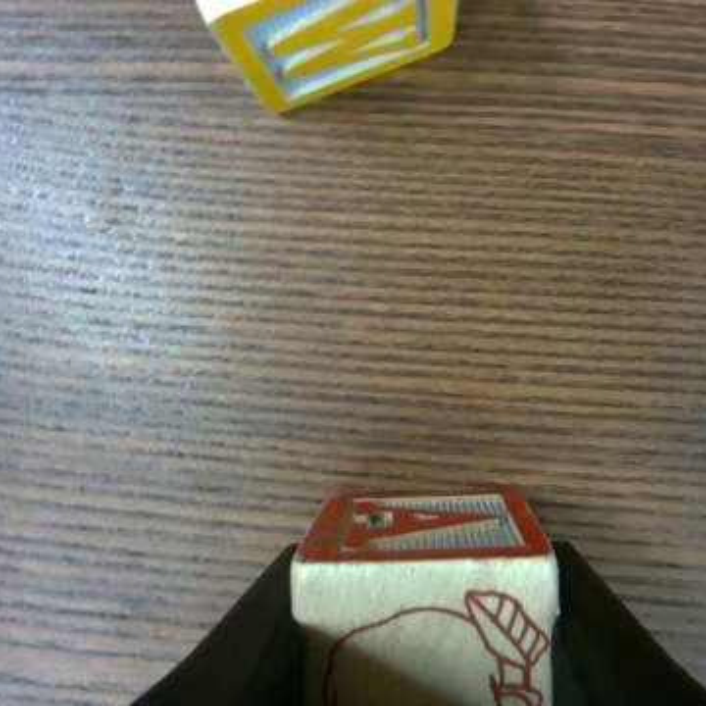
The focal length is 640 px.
Along the gripper's pointing direction, would the yellow-marked cube at (306, 48) lie beyond a 3 centimeters advance? Reply YES or NO.
NO.
In this picture, the yellow-marked cube at (306, 48) is left of the gripper or right?
left
